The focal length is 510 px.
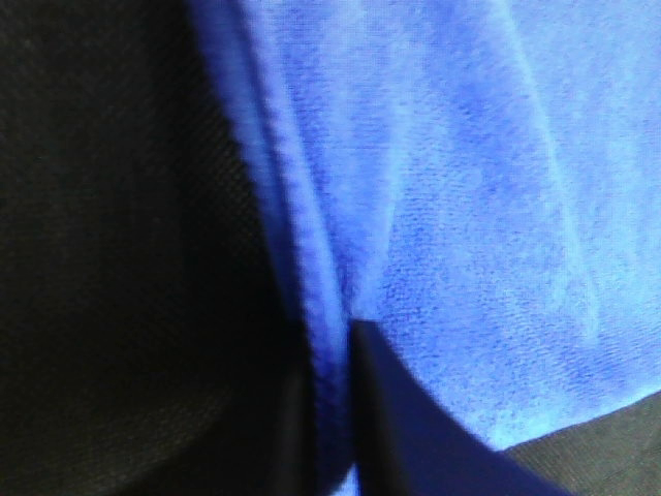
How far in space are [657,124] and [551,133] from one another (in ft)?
0.166

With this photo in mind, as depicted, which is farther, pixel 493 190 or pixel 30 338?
pixel 493 190

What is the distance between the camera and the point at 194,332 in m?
0.102

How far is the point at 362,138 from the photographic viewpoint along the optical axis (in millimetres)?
109

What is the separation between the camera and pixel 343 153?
0.351 feet

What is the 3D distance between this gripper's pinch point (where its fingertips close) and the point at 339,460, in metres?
0.027

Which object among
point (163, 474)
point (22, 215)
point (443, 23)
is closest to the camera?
point (163, 474)

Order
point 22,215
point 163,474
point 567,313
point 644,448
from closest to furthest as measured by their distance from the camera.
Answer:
point 163,474, point 22,215, point 567,313, point 644,448

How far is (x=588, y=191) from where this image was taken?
15.3 cm

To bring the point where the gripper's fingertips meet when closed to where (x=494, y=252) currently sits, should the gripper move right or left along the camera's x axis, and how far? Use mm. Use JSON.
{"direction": "right", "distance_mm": 44}

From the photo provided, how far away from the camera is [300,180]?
3.97 inches

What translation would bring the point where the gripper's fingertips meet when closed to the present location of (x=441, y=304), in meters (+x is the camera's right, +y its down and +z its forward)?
(0.028, -0.012, 0.007)

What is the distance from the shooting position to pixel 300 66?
10.0 centimetres

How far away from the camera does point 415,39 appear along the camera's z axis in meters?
0.113

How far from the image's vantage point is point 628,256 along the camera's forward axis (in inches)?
6.61

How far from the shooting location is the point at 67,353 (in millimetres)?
93

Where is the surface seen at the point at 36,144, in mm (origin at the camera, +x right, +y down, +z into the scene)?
(-50, -14, 87)

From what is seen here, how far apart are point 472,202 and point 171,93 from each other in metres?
0.077

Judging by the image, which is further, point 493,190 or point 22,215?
point 493,190

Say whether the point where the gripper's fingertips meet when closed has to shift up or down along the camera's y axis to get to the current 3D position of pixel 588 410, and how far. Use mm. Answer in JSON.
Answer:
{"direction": "down", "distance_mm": 27}

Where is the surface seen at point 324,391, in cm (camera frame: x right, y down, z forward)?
(-0.1, 3.1, 9.6)

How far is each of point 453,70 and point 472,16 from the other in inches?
0.50

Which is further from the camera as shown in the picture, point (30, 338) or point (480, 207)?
point (480, 207)

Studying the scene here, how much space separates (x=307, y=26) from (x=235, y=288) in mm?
54

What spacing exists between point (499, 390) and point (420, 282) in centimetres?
4.2

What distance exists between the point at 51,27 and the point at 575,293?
14.9 centimetres

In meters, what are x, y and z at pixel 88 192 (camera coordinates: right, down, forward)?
(-0.042, -0.006, 0.091)
